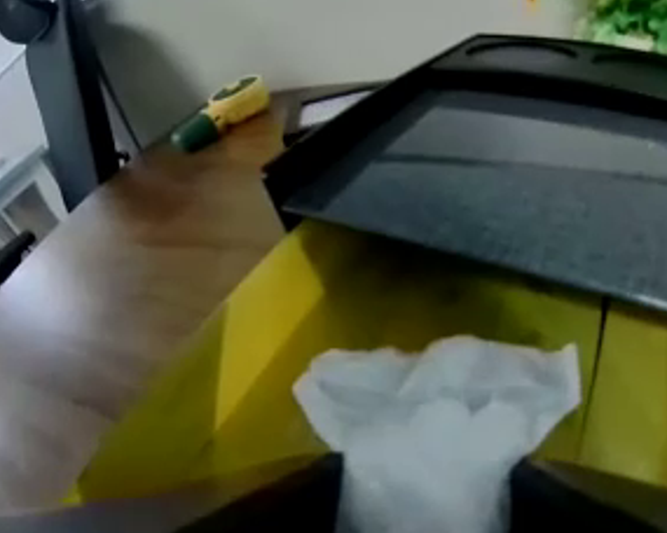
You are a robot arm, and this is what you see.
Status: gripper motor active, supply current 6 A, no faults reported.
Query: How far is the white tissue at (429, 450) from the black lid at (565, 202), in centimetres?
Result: Around 10 centimetres.
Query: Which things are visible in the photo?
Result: The photo shows a crumpled white item held by a gripper, a yellow container with a black top, a yellow and green object, a table and some greenery.
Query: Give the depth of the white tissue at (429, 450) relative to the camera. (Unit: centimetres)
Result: Around 9 centimetres.
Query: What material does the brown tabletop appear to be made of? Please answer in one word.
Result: Wood
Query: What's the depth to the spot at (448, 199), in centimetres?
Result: Around 13 centimetres.
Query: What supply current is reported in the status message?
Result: 6 A
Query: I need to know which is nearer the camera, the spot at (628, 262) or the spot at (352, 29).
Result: The spot at (628, 262).
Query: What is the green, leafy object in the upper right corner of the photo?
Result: It appears to be a plant.
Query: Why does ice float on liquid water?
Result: Ice floats because it is less dense than liquid water.
